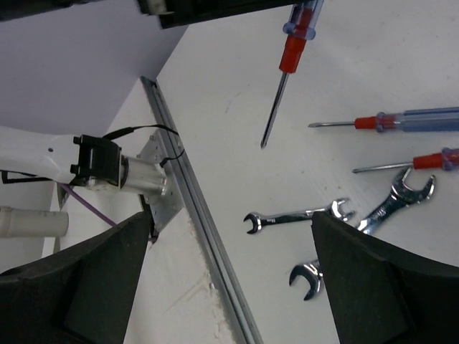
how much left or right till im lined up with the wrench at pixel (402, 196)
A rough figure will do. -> Maybe 0.16 meters right.
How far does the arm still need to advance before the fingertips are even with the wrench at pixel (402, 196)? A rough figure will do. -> The wrench at pixel (402, 196): 0.07 meters.
